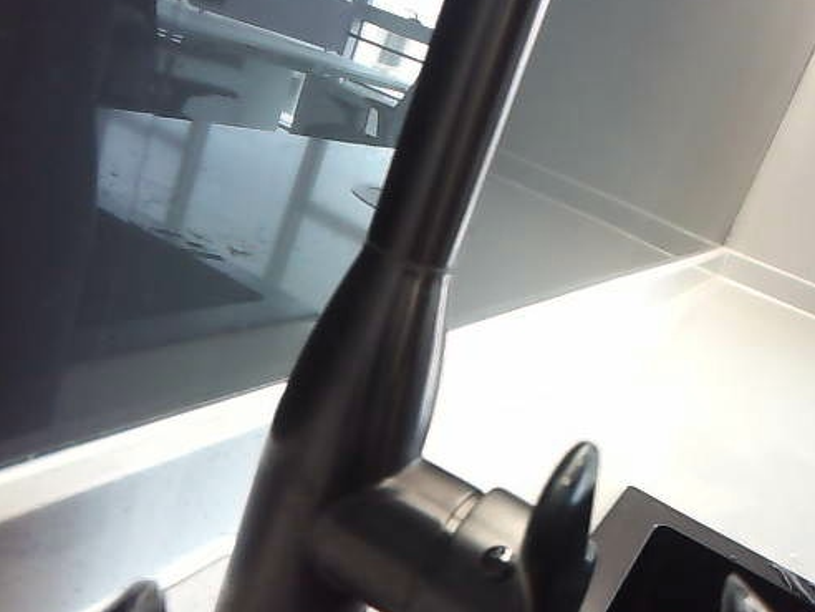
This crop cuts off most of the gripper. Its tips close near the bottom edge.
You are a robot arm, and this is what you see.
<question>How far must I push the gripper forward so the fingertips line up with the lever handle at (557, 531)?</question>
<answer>2.2 centimetres</answer>
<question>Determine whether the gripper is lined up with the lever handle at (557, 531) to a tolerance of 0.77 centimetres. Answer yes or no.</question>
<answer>No</answer>
